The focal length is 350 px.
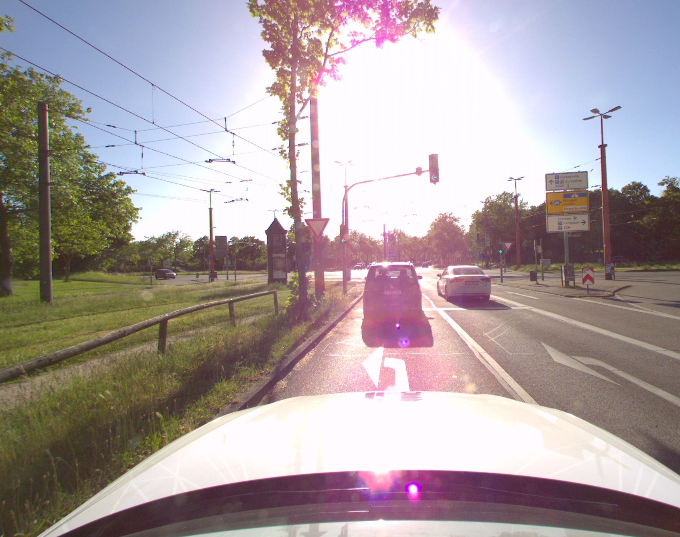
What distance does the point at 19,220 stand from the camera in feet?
98.6

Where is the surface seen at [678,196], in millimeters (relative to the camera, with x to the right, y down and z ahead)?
(56649, -11867, 50462)

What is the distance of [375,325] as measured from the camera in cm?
883

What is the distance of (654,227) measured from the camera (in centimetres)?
5389

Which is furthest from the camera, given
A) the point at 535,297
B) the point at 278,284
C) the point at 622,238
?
the point at 622,238

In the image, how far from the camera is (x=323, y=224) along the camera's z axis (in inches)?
463

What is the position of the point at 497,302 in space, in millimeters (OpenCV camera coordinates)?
(6054, 1301, 12626)

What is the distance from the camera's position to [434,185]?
13787mm

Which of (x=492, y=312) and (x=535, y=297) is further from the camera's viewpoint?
(x=535, y=297)

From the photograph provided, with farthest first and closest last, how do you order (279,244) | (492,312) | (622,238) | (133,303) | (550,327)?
(622,238)
(279,244)
(133,303)
(492,312)
(550,327)

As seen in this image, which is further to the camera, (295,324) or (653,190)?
(653,190)

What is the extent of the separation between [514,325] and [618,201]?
200 feet

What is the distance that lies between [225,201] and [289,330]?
1463 cm

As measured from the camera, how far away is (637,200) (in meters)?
53.6

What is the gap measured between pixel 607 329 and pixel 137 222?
32.6 metres

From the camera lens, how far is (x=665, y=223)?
50858mm

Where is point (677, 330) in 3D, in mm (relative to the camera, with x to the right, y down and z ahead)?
(7194, 1324, 6506)

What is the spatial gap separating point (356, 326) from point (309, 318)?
126 centimetres

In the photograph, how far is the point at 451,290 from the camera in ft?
43.4

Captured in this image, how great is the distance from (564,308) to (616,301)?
2.72 meters

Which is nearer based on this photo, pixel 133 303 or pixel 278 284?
pixel 133 303

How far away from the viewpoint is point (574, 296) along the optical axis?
13.7 m

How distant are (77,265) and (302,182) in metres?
59.3
